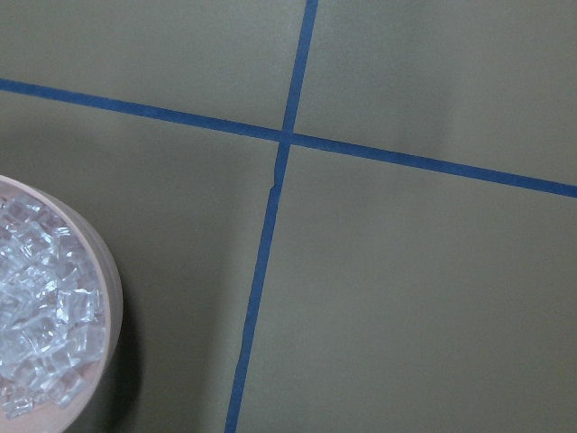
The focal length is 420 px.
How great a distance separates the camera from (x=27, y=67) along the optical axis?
36.4 centimetres

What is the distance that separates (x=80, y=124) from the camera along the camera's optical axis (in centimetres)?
36.5

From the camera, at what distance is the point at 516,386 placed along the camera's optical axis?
37.0 cm

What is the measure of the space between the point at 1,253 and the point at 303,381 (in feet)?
0.867

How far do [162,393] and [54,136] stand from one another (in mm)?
247

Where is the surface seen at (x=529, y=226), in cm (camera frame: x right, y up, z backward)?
(21.1, -1.0, -36.6)

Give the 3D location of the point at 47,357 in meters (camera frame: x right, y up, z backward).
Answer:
(-0.182, -0.107, -0.312)

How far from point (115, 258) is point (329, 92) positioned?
238 millimetres

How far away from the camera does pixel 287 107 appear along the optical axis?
1.194 feet

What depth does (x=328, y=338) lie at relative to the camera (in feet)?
1.214

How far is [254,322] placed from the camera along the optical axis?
1.213 ft

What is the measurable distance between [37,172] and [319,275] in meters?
0.265

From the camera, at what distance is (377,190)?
366 mm

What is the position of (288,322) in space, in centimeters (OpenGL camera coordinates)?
(-0.1, -9.5, -37.0)

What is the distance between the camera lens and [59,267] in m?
0.313

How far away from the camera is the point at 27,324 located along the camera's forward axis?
0.310 metres

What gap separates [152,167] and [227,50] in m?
0.121

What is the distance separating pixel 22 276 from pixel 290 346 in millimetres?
220
